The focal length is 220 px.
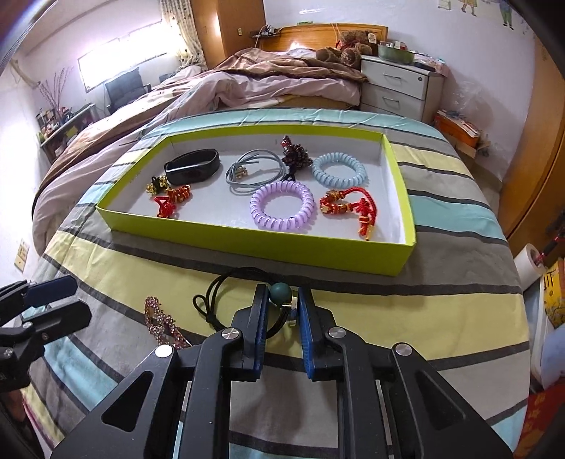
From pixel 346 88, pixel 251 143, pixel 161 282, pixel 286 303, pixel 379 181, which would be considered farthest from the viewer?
pixel 346 88

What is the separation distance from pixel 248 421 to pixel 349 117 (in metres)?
0.375

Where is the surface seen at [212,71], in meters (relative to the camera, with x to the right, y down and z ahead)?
(-0.653, -1.582, 1.554)

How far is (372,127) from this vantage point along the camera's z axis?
0.267 meters

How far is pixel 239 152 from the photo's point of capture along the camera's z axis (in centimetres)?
24.2

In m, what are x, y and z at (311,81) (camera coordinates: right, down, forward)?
(0.144, -0.716, 0.808)

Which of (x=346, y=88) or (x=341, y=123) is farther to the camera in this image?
(x=346, y=88)

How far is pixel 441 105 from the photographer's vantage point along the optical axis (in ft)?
2.930

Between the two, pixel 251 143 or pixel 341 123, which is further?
pixel 341 123

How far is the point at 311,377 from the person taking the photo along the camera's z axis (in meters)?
0.066

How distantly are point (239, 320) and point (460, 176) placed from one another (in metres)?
0.279

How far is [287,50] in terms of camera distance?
1.508 metres

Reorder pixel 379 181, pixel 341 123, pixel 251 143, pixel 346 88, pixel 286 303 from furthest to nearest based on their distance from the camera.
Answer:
pixel 346 88 → pixel 341 123 → pixel 251 143 → pixel 379 181 → pixel 286 303

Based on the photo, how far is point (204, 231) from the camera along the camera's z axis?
0.135 m

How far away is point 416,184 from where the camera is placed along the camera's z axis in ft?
0.602

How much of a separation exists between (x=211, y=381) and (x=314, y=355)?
0.038 metres

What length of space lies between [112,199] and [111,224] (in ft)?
0.109

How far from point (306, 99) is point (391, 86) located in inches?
18.73

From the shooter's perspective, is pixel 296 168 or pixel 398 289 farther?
pixel 296 168

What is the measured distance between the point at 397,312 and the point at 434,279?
39 millimetres

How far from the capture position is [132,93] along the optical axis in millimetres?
1602

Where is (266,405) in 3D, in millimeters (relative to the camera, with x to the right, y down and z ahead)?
(-8, 88, 89)

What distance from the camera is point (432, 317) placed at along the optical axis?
0.349 ft
